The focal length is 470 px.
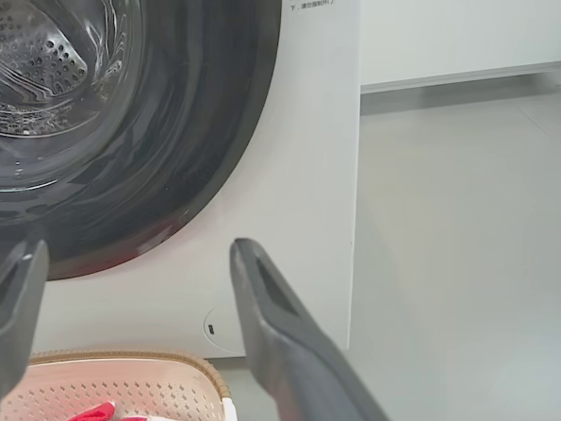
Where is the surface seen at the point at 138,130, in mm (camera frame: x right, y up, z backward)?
(-125, 73, -402)

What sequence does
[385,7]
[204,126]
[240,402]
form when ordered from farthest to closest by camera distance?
[385,7] → [240,402] → [204,126]

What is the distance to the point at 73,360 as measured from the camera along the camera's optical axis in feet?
1.48

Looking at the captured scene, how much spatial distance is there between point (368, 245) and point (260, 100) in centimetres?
48.7

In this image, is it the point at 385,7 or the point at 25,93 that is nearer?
the point at 25,93

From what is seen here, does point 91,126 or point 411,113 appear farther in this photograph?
point 411,113

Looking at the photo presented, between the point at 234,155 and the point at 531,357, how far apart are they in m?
0.47

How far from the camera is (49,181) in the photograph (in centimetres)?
41.0

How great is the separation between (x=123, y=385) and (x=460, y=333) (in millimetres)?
444

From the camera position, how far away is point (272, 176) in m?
0.45

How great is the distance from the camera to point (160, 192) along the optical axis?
42.0 cm

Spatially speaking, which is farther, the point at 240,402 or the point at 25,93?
the point at 240,402

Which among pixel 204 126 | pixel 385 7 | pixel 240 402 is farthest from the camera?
pixel 385 7

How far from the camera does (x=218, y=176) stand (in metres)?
0.42

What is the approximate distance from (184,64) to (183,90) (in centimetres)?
2.0

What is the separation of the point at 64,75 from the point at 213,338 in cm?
34.7

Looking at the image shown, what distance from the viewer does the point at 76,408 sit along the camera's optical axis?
1.562ft

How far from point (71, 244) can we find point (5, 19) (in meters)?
0.21

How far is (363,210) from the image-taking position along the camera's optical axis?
0.90m

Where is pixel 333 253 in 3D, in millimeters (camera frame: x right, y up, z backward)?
(52, -45, -515)

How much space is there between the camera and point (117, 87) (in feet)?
1.31

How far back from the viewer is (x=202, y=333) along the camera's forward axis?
1.826 ft

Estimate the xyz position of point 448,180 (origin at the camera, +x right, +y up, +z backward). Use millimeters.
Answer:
(297, 53, -964)
